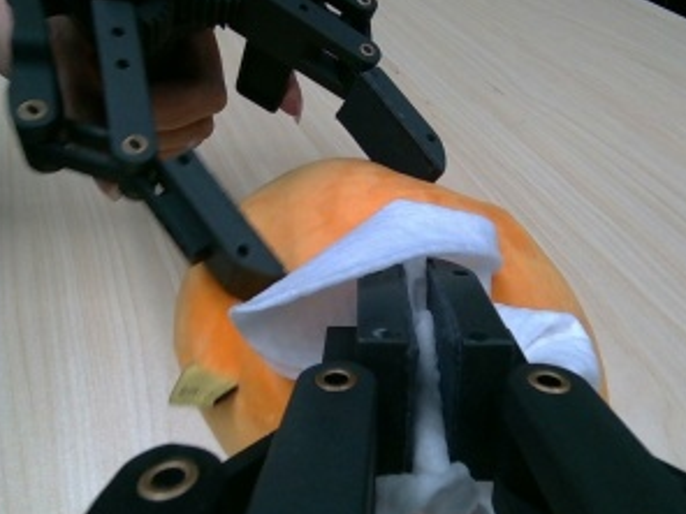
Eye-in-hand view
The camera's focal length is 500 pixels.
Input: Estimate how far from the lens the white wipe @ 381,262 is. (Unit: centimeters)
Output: 9.8 centimeters
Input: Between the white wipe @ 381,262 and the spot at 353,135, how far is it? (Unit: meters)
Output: 0.088 meters
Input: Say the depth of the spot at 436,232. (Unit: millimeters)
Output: 108 millimeters
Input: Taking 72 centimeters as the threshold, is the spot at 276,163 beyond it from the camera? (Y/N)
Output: N
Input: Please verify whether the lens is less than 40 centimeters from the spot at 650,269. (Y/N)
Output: Y
